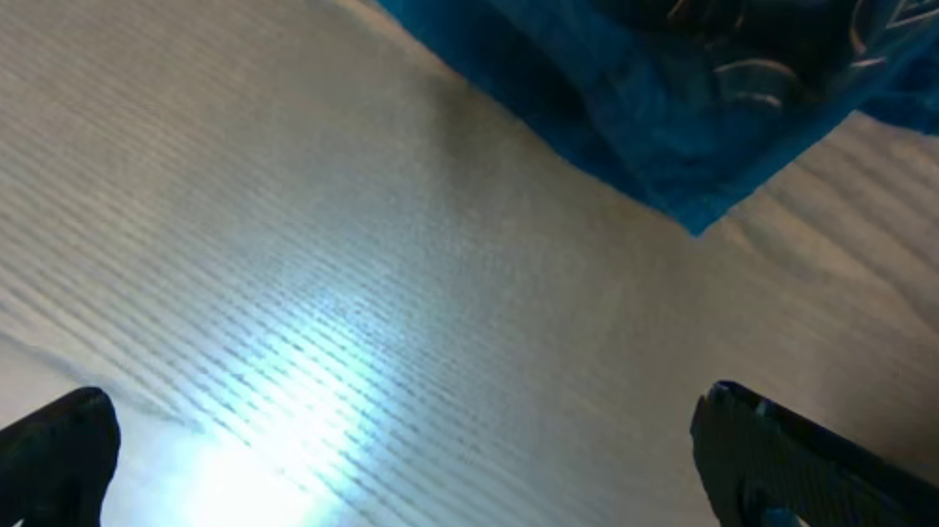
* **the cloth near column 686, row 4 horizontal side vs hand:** right
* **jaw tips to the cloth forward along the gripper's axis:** 0.118 m
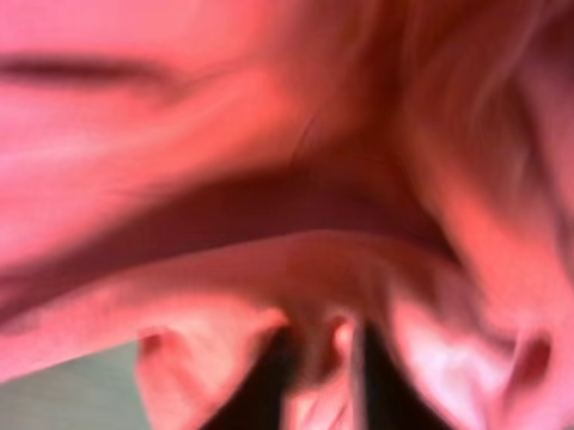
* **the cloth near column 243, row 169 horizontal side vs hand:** left
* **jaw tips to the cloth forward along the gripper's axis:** 0.078 m
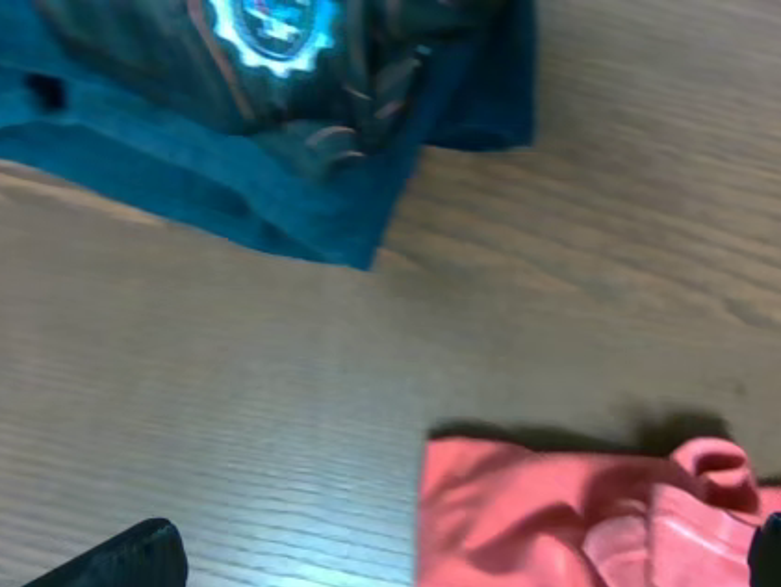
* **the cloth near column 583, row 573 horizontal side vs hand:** right
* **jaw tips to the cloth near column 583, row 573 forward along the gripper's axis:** 0.116 m
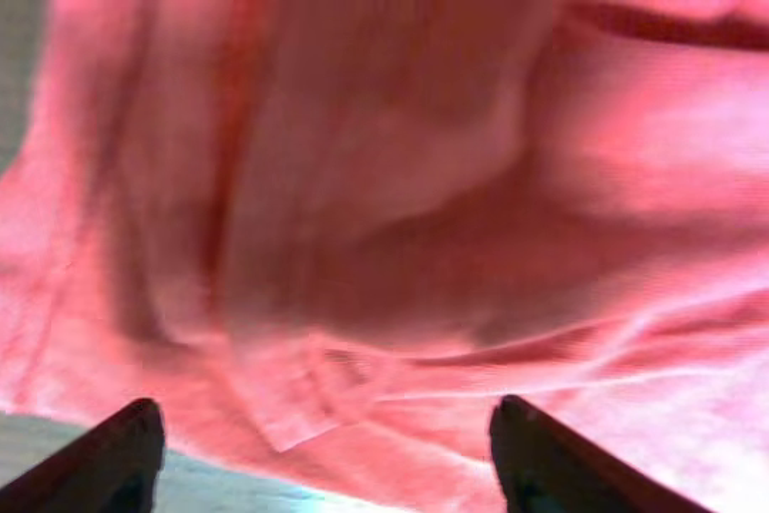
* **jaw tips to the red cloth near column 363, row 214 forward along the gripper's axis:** 0.032 m
